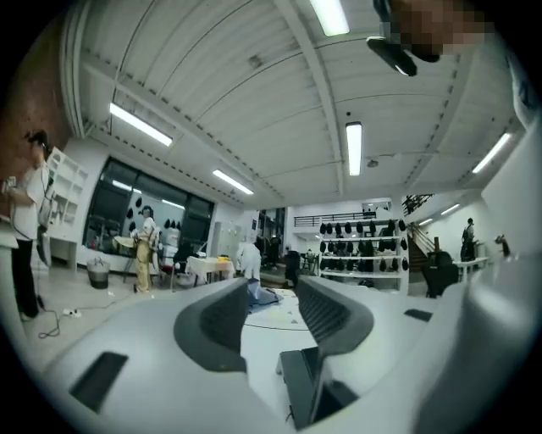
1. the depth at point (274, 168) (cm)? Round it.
The camera is 286 centimetres from point (274, 168).
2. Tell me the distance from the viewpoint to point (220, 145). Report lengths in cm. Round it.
221 centimetres from the camera.
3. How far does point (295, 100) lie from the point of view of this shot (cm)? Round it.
That's 130 centimetres.
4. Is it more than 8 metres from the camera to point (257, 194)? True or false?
False
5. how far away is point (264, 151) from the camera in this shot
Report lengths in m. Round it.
That's 2.34 metres.
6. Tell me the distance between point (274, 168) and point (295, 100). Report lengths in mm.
Estimated: 1620 millimetres.
